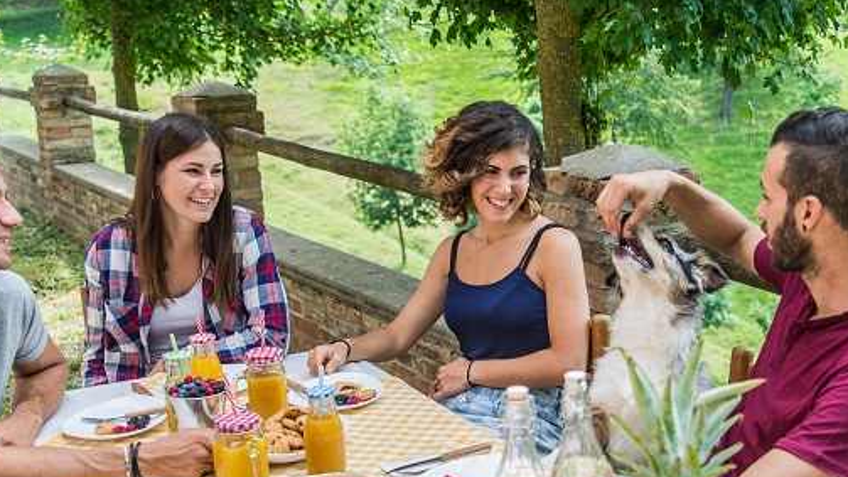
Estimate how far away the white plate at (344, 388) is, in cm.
262.7
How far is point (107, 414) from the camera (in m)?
2.502
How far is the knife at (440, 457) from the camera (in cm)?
216.0
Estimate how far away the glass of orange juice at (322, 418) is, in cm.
210.4
